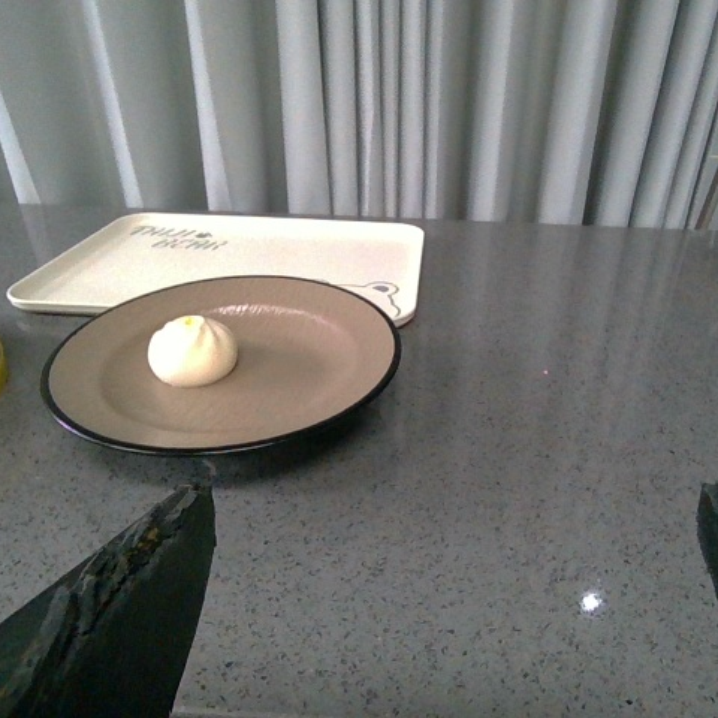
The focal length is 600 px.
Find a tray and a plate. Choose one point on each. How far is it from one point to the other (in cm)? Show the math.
Tray: at (144, 253), depth: about 65.9 cm
Plate: at (320, 350), depth: about 42.9 cm
Difference across the image: about 25.3 cm
Depth difference = 65.9 - 42.9 = 23.0 cm
Total distance = sqrt(difference across the image^2 + depth difference^2) = sqrt(25.3^2 + 23.0^2) = 34.2 cm
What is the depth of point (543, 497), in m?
0.342
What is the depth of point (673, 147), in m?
0.739
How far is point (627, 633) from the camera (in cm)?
26.6
